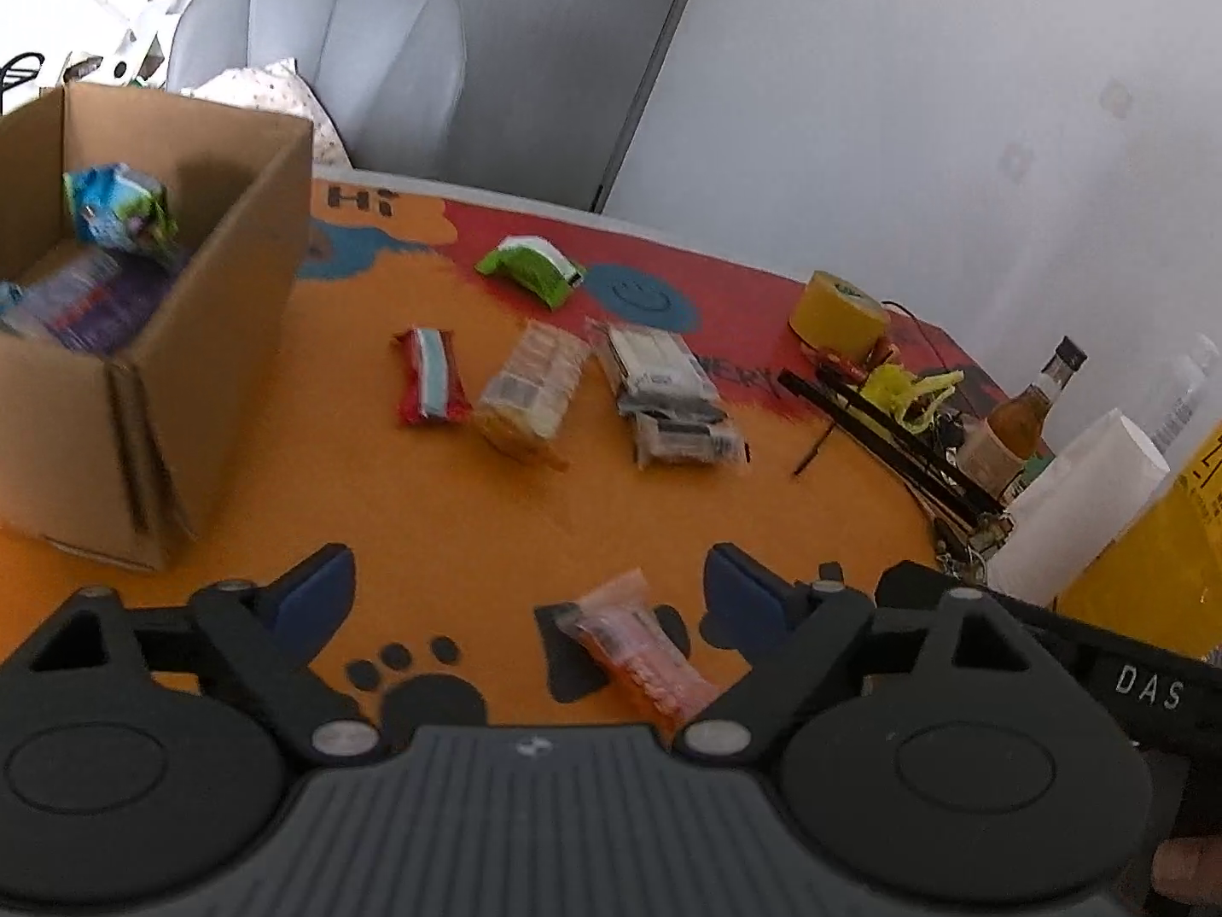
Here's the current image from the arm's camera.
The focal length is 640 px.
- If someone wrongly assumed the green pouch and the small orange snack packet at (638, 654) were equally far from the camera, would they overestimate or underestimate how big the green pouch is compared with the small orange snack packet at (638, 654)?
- underestimate
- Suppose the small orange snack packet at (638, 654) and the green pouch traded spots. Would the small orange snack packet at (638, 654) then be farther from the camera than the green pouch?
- yes
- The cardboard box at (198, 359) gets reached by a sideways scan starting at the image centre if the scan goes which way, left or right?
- left
